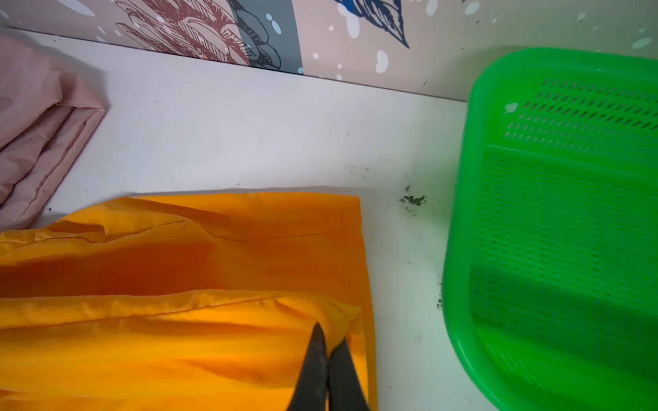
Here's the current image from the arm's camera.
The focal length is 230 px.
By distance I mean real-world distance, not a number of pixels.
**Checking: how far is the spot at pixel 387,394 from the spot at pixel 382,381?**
1 centimetre

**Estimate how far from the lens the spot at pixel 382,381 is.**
22 centimetres

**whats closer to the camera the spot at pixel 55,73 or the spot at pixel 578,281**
the spot at pixel 578,281

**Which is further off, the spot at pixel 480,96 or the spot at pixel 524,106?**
the spot at pixel 524,106

